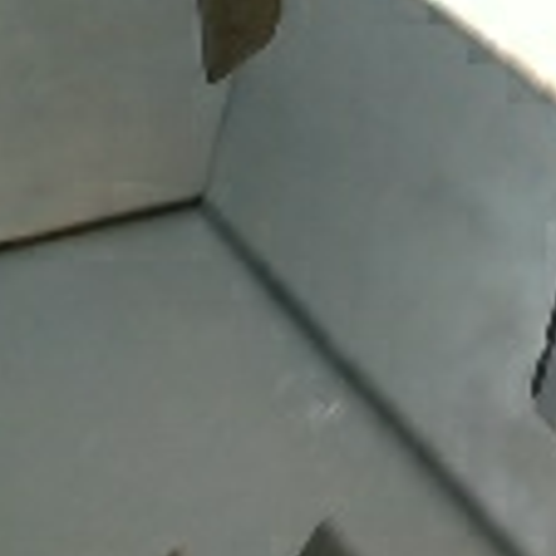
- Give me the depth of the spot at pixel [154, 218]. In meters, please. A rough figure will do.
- Approx. 0.57 meters.
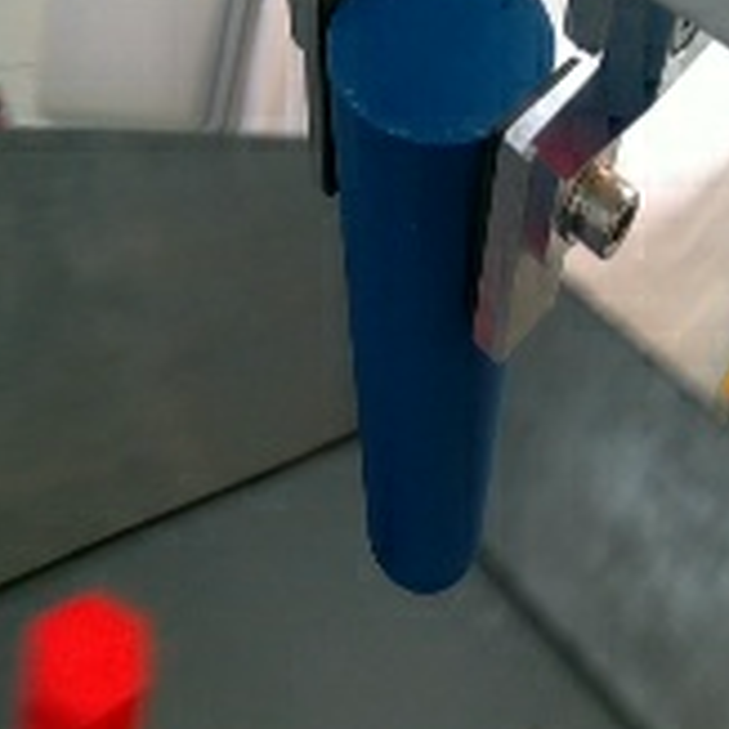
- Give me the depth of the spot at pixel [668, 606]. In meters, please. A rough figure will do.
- Approx. 0.55 meters.
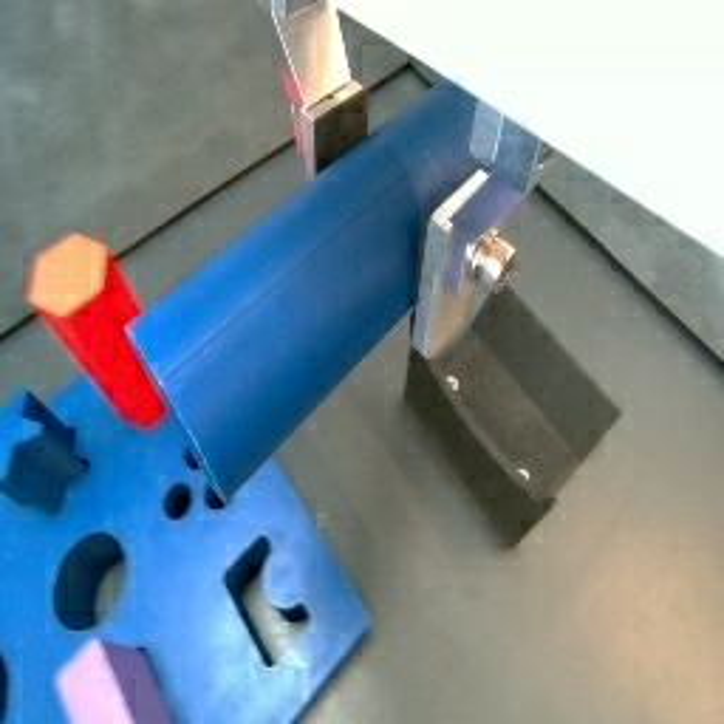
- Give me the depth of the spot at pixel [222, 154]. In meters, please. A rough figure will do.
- Approx. 0.45 meters.
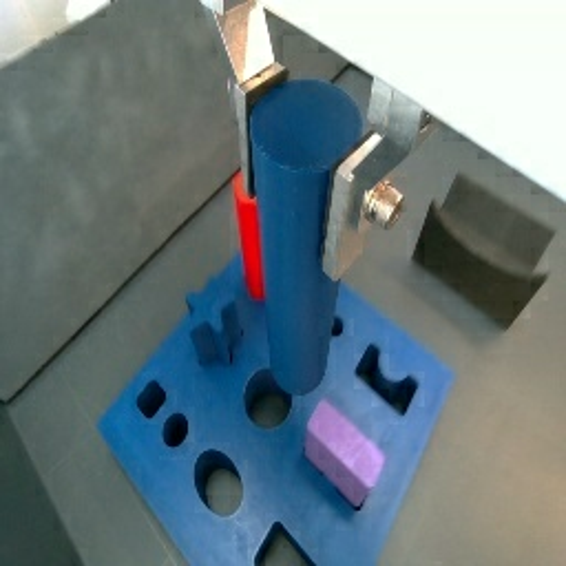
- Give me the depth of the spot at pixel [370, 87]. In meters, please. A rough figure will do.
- Approx. 0.59 meters.
